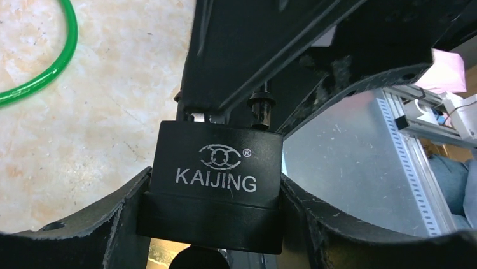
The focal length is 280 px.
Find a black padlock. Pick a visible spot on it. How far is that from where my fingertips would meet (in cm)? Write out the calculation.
Where the fingertips would meet: at (211, 174), depth ≈ 14.9 cm
Black padlock: at (210, 202), depth ≈ 10.2 cm
Ahead = object depth - fingertip depth = 10.2 - 14.9 = -4.7 cm
Right of the fingertips ≈ -0.1 cm
Down from the fingertips ≈ 0.4 cm
Distance = sqrt(ahead^2 + right^2 + down^2) = sqrt((-4.7)^2 + (-0.1)^2 + 0.4^2) = 4.7 cm
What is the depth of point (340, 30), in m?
0.141
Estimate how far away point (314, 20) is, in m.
0.073
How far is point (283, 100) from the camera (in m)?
0.144
